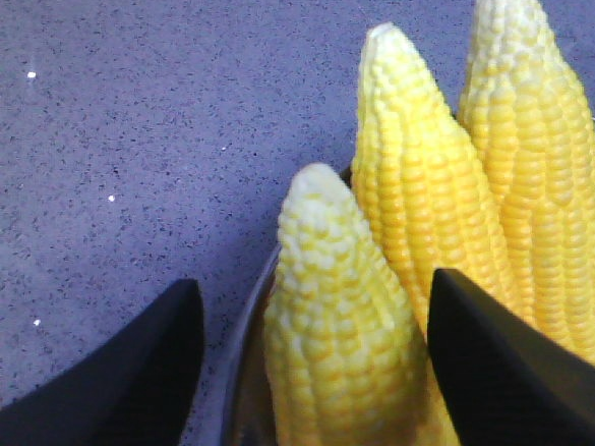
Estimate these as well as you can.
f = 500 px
[INFO] planar gripper move to the corn seen at (x=351, y=375): Right 0.8 cm, down 0.8 cm.
